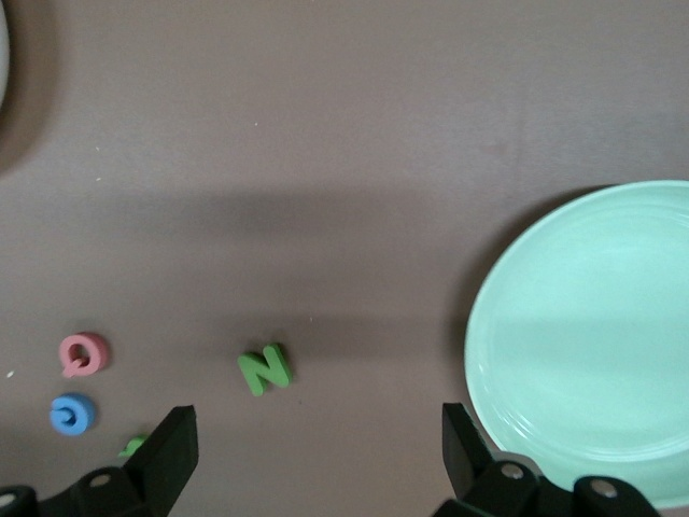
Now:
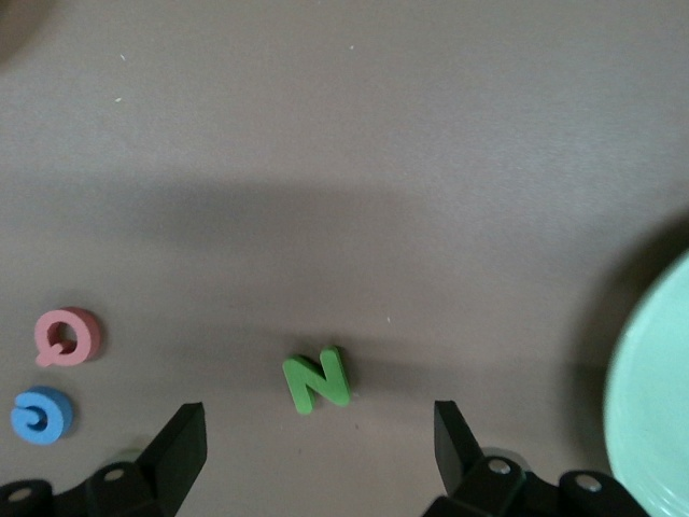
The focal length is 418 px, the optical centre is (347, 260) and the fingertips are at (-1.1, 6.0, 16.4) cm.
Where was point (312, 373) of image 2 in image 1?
[259, 364]
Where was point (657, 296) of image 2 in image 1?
[500, 263]
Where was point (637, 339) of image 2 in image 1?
[485, 298]
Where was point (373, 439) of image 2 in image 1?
[313, 410]
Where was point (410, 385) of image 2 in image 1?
[335, 364]
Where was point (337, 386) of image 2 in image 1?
[279, 372]
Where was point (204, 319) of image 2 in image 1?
[179, 330]
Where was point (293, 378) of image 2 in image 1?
[246, 370]
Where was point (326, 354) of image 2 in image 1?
[268, 349]
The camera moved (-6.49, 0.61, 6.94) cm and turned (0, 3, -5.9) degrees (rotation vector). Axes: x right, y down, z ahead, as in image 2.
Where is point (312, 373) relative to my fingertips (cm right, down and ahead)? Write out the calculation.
Same point in image 1: (259, 364)
Lens distortion: small
Without the rotation = (259, 364) rotated by (0, -3, 5.9) degrees = (225, 355)
Disparity in x = 225 - 312 = -87 px
Pixels from centre = 225 - 347 = -122 px
Depth = (focal length * move right - pixels from centre * move ahead) / disparity = (418 * (-6.49) - (-122) * 6.94) / (-87) = (-2712.82 - (-846.68)) / (-87) = -1866.14 / (-87) = 21.4 cm
Right of the camera = (x - centre x) * depth / focal length = (312 - 347) * 21.4 / 418 = -1.8 cm
Down from the camera = (y - centre y) * depth / focal length = (373 - 260) * 21.4 / 418 = 5.8 cm
From the fingertips = (right, down, depth) - fingertips = (-1.8, 5.8, 21.4) - (-1.1, 6.0, 16.4) = (-0.7, -0.2, 5.0) cm
Between the fingers? no
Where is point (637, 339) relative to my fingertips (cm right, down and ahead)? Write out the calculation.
Same point in image 1: (485, 298)
Lens distortion: small
Without the rotation = (485, 298) rotated by (0, -3, 5.9) degrees = (457, 310)
Disparity in x = 457 - 637 = -180 px
Pixels from centre = 457 - 347 = 110 px
Depth = (focal length * move right - pixels from centre * move ahead) / disparity = (418 * (-6.49) - 110 * 6.94) / (-180) = (-2712.82 - 763.4) / (-180) = -3476.22 / (-180) = 19.3 cm
Right of the camera: about 13.6 cm
Down from the camera: about 3.7 cm
From the fingertips = (right, down, depth) - fingertips = (13.6, 3.7, 19.3) - (-1.1, 6.0, 16.4) = (14.7, -2.3, 2.9) cm
Between the fingers? no
